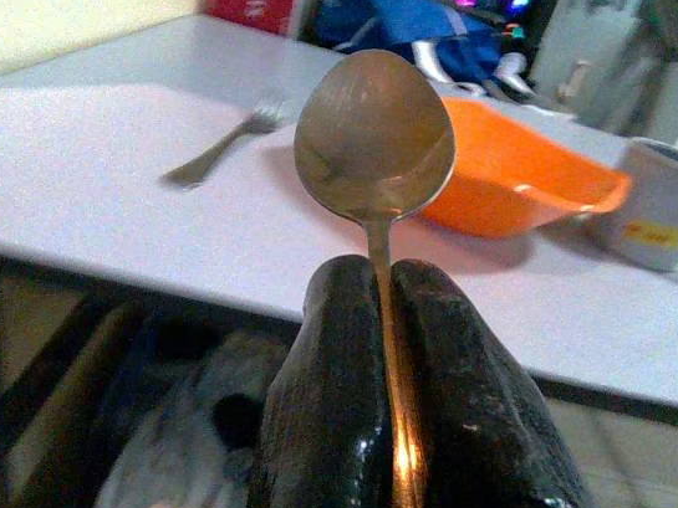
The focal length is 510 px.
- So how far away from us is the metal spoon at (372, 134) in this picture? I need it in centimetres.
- About 12.8 centimetres
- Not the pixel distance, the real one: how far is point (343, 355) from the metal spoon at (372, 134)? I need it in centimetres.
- About 7.7 centimetres
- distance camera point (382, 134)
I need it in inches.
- About 5.0 inches
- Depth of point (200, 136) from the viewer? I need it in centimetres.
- About 36.7 centimetres
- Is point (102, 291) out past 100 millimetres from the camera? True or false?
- True
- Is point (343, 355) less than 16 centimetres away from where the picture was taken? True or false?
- True
